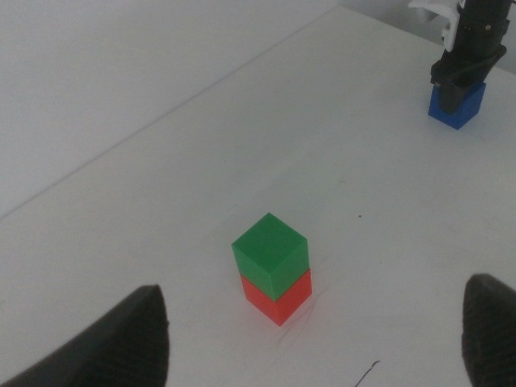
[request] does the tool need to go right to center on the green cube
A: No
B: Yes
[reply] A
[request] Along the approach axis only, how far from the fingertips to the green cube?
A: 197 millimetres
B: 297 millimetres
C: 130 millimetres
[reply] B
